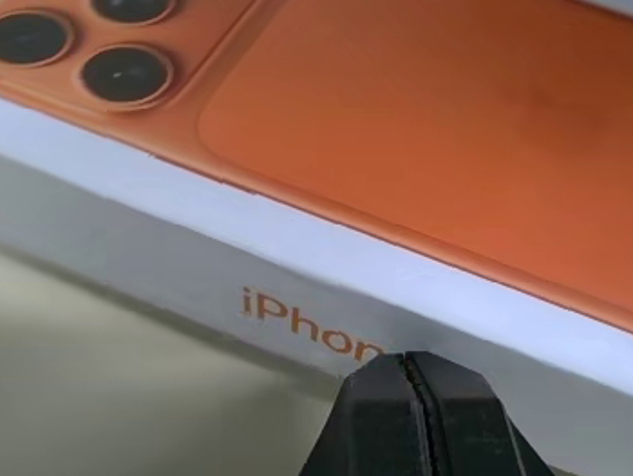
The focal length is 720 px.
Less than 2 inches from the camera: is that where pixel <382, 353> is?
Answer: No
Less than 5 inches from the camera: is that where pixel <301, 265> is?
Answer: Yes
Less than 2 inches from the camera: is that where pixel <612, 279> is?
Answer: No
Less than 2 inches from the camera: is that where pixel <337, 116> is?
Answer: No
